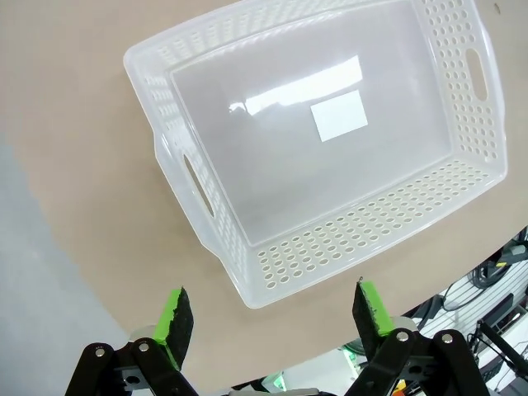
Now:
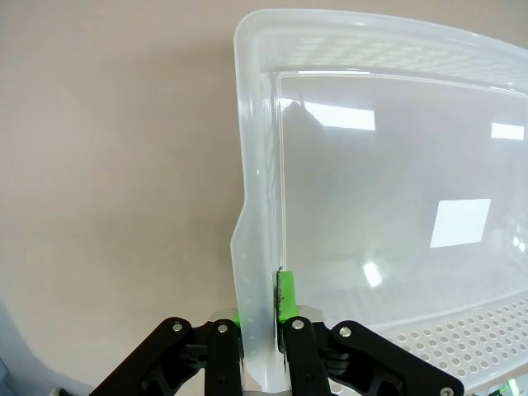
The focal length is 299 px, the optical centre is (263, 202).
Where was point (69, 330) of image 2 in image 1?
[244, 308]
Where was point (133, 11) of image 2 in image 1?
out of view
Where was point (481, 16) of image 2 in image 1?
out of view
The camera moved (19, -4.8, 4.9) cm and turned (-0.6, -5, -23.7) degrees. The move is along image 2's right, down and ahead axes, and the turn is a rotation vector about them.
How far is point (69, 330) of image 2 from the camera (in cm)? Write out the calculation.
Same point in image 1: (244, 308)
Lens distortion: too large to triangulate
Depth ~ 27.8 cm
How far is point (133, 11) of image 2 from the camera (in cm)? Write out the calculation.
Same point in image 1: out of view, so can't triangulate
Depth ~ 15.8 cm
